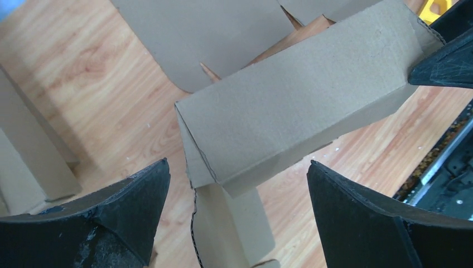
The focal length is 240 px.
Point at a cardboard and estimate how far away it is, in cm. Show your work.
Pixel: (329, 86)
Opposite edges: (187, 159), (435, 33)
Apparent span = √((435 - 187)² + (159 - 33)²) = 278 px
Real span ≈ 20.2 cm
Distance = focal length · real span / apparent span = 240 · 20.2 / 278 = 17.4 cm
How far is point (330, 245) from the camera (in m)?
0.11
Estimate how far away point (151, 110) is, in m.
0.41
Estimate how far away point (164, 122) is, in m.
0.41
